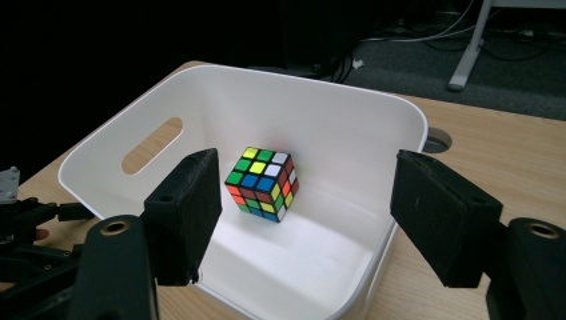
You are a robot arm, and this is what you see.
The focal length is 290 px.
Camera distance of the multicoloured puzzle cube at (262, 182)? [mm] 296 mm
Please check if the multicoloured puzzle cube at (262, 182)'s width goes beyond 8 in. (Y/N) N
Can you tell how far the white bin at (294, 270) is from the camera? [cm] 29.0 cm
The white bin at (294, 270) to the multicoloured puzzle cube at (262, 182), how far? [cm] 9.4 cm
